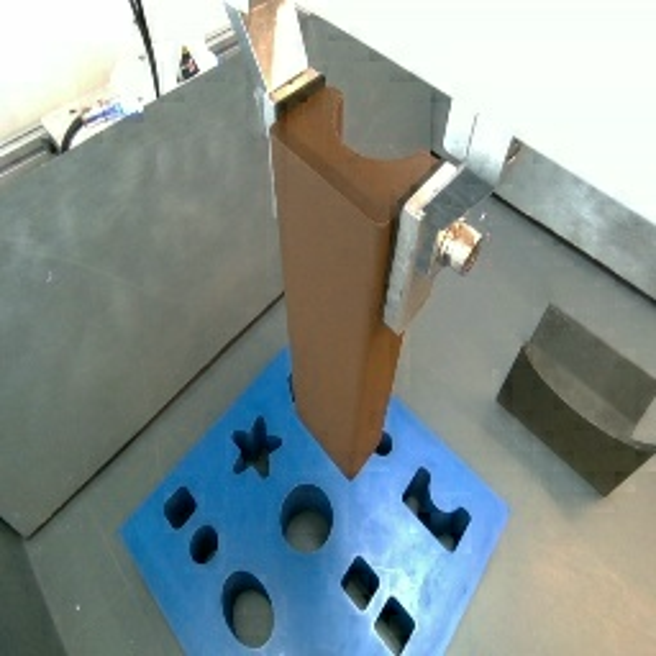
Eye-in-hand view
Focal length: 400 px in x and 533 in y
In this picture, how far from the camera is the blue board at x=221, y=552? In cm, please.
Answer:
Around 31.3 centimeters.
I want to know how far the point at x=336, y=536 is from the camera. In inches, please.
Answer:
About 12.5 inches.
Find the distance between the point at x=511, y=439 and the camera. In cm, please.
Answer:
Depth: 41.2 centimeters.
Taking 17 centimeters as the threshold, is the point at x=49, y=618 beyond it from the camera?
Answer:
Yes
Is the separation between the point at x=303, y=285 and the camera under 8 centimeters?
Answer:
No
